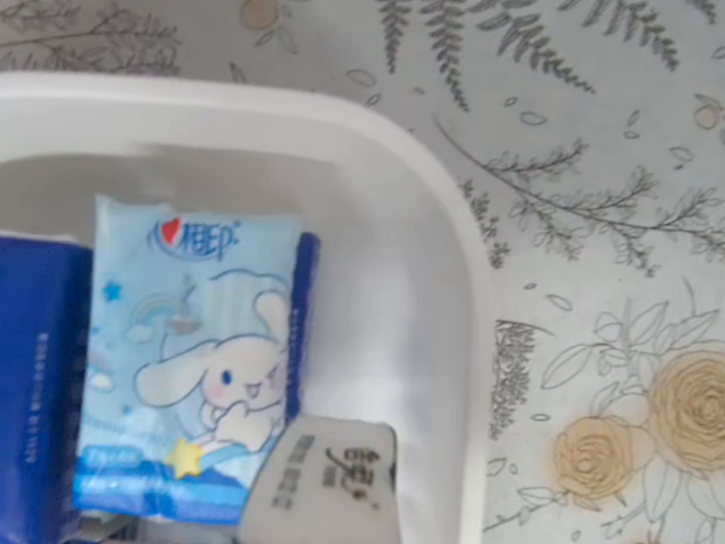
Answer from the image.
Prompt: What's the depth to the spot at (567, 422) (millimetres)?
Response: 213mm from the camera.

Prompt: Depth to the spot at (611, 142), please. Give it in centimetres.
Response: Close to 22.3cm.

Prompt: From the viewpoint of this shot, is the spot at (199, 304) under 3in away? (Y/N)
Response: N

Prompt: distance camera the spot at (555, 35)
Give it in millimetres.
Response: Maybe 225mm.

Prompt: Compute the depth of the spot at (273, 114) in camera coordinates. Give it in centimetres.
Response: Looks like 15.0cm.

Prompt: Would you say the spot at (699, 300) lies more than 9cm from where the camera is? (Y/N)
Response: Y

